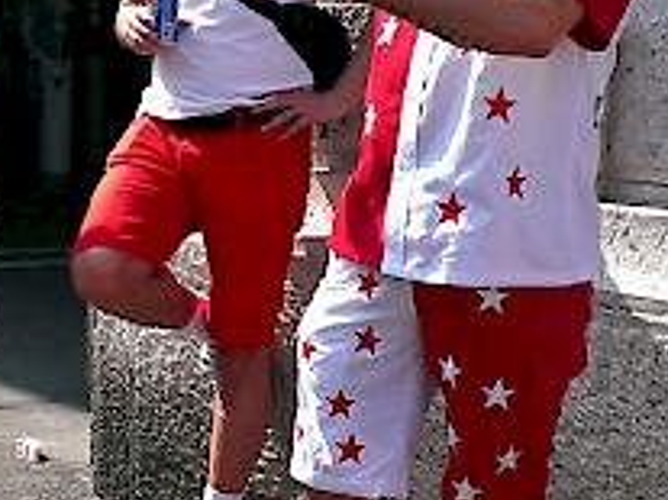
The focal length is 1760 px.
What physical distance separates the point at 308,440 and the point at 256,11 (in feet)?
3.84

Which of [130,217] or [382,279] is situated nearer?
[382,279]

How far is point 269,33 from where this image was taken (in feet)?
13.0

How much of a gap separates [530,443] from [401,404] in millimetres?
262

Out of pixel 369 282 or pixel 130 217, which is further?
pixel 130 217

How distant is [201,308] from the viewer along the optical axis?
416 cm

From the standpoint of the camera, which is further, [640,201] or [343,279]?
[640,201]

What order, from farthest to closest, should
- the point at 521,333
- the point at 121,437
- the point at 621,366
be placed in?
1. the point at 121,437
2. the point at 621,366
3. the point at 521,333

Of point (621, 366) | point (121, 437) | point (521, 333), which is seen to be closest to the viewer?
point (521, 333)

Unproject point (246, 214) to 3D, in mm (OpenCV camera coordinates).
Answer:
(-201, -81, 4019)

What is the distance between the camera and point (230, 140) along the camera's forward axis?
3.98 m

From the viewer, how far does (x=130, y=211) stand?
13.2 feet

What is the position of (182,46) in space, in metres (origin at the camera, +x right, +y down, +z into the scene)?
(-0.35, -0.47, 4.02)

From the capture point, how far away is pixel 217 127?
13.1 feet

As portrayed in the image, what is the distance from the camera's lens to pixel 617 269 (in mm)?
3759

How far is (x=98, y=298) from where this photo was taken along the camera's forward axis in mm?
4033

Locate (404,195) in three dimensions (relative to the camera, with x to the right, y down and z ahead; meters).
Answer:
(0.12, -0.09, 2.99)

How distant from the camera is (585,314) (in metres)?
3.03

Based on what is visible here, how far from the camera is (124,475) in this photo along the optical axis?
16.0 ft

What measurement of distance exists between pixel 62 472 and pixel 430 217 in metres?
2.66

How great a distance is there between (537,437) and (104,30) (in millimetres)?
10303

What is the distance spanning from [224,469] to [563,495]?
875mm

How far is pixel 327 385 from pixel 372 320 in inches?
5.7
